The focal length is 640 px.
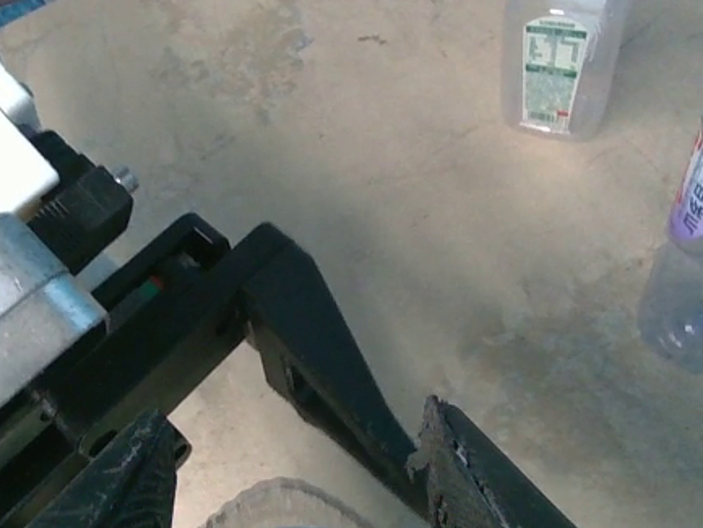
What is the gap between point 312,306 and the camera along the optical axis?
157mm

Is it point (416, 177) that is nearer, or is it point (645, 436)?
point (645, 436)

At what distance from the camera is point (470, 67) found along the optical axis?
432mm

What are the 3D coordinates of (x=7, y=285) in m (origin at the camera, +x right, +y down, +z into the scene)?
(-0.049, 0.003, 0.087)

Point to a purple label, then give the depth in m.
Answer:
[698,197], 0.220 m

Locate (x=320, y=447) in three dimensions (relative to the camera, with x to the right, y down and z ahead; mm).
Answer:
(-16, 90, 319)

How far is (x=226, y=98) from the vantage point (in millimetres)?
455

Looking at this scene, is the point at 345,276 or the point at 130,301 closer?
the point at 130,301

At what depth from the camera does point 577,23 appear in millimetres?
317

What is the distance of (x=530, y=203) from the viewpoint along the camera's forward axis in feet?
1.218

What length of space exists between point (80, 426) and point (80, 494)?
0.078 metres

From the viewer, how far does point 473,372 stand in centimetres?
32.7

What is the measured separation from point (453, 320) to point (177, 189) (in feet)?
0.665

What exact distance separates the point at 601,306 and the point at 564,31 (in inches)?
5.48

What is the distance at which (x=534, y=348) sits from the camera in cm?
32.9

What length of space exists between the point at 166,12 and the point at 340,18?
0.158 meters

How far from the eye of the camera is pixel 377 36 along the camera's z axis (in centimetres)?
46.2

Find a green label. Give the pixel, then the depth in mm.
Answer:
(552, 70), 345 mm

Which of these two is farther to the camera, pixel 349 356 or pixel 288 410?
pixel 288 410
